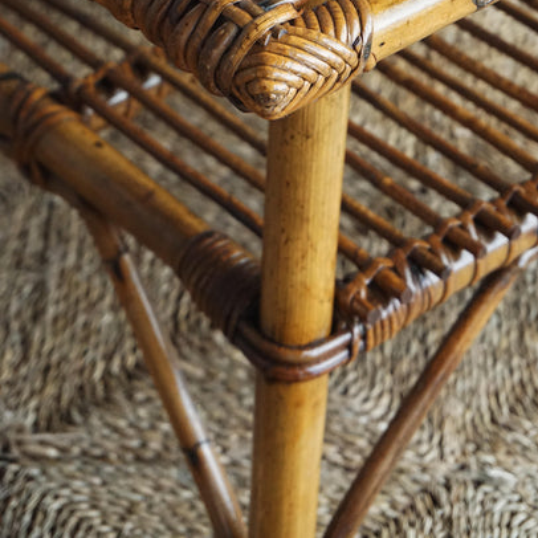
Question: Estimate the camera's range to the curved cane rod at <420, 403>. No need to be exact.
Answer: 29in

Question: Let me know whether the curved cane rod at <420, 403> exceeds 1in in width.
Answer: nope

